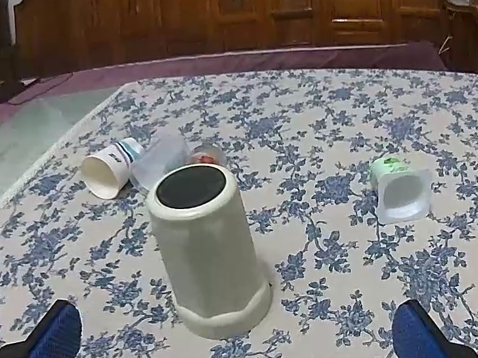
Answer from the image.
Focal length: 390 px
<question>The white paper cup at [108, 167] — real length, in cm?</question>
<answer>I'd say 9.7 cm.</answer>
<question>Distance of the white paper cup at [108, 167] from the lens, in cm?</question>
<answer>I'd estimate 51.4 cm.</answer>
